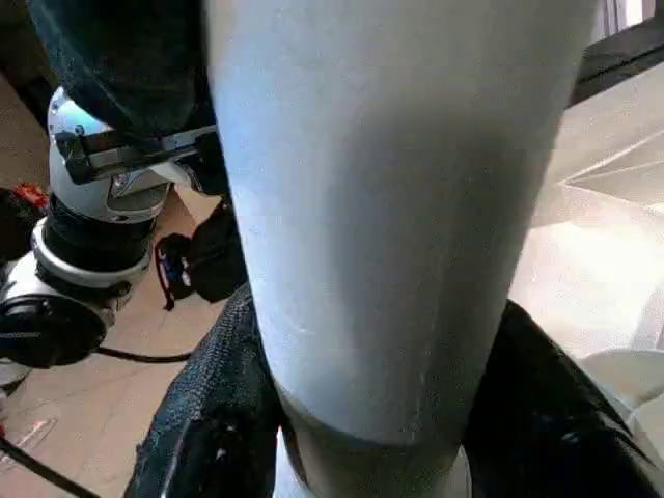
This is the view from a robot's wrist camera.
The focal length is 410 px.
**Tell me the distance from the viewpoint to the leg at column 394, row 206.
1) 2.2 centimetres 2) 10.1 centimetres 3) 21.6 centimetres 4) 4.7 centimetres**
4

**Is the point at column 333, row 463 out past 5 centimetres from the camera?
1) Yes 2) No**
1

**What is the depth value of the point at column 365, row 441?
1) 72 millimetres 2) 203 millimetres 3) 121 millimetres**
1

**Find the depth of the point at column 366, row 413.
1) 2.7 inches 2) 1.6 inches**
1

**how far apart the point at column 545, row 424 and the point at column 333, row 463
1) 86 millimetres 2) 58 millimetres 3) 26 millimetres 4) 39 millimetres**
4

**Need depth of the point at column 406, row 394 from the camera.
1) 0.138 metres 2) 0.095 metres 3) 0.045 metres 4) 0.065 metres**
4

